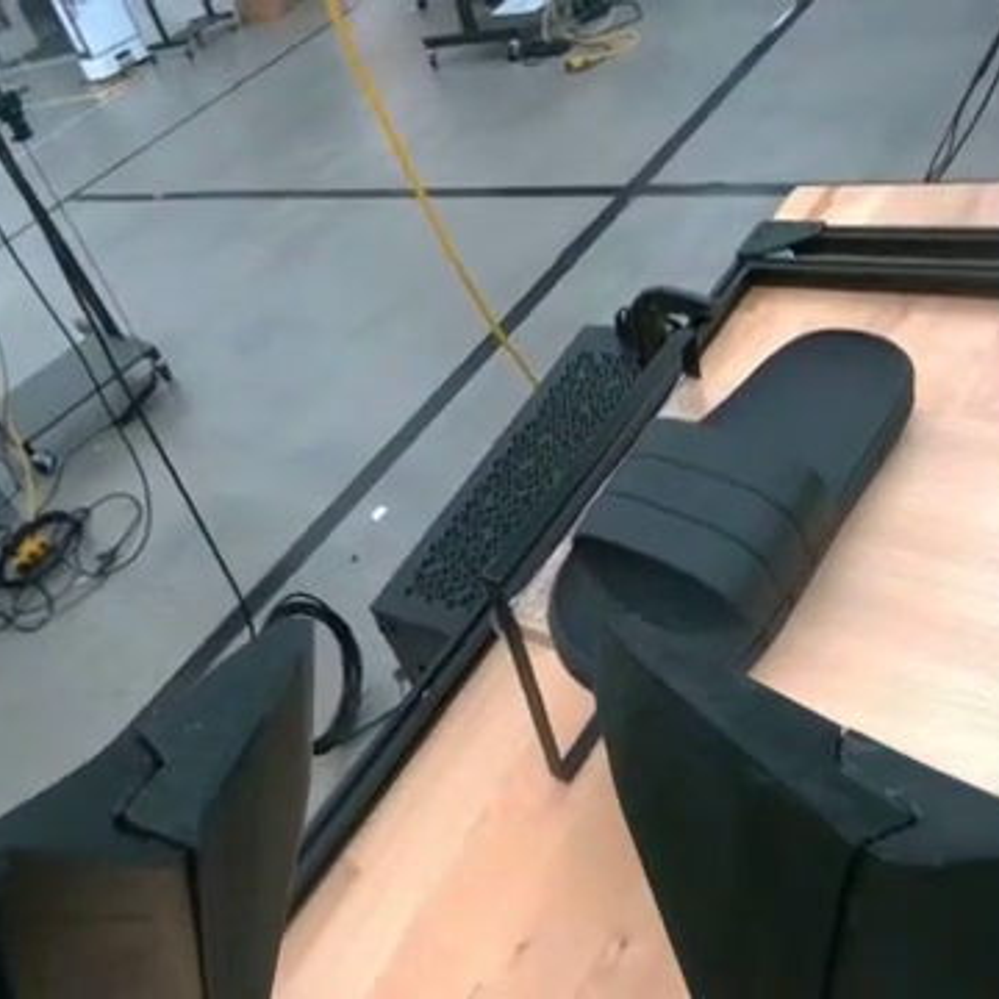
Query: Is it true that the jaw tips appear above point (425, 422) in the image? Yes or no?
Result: No.
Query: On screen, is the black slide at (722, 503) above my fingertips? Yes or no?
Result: Yes.
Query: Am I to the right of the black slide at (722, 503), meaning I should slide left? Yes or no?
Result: No.
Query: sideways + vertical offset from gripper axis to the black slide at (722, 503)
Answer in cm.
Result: Right: 12.8 centimetres and down: 6.7 centimetres.
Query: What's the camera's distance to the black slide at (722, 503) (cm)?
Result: ~36.4 centimetres.
